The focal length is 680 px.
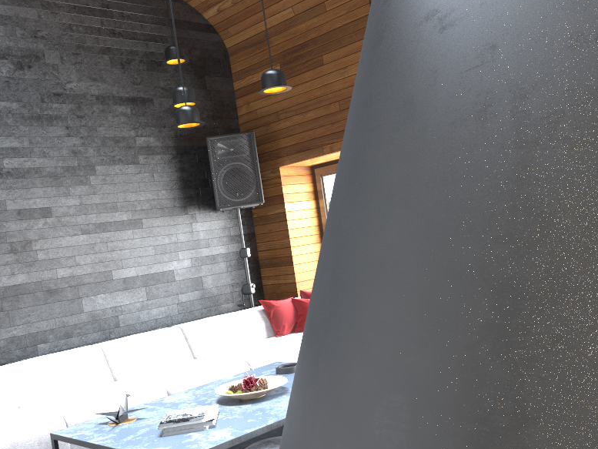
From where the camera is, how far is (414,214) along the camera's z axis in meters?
0.59

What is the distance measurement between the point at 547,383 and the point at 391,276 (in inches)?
7.0

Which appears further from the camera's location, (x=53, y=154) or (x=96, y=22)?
(x=96, y=22)

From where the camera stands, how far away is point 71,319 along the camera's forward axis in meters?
5.61

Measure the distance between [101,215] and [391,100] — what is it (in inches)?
218

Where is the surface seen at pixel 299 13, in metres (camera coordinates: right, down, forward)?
(0.00, -1.95, 6.39)

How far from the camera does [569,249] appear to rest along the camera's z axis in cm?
47

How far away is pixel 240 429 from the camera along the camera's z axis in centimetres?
300

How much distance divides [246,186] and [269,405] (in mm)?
3320

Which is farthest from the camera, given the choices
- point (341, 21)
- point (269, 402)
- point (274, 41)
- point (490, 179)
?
point (274, 41)

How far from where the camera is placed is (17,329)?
17.3 ft

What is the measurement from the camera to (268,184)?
6912 mm

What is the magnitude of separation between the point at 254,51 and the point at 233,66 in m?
0.35

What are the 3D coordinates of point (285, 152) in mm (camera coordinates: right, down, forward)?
(-136, -699, 6708)

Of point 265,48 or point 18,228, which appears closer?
point 18,228

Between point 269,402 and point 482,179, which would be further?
point 269,402

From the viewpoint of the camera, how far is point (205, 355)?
17.3 ft

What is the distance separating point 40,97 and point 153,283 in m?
1.86

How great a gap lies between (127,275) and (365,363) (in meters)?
5.65

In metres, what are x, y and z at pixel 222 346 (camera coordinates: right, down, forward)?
(-0.61, 0.97, 5.40)

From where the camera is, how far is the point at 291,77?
21.5ft

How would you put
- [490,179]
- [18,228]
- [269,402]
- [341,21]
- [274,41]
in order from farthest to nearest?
[274,41]
[341,21]
[18,228]
[269,402]
[490,179]

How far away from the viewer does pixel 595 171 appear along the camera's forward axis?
47 centimetres
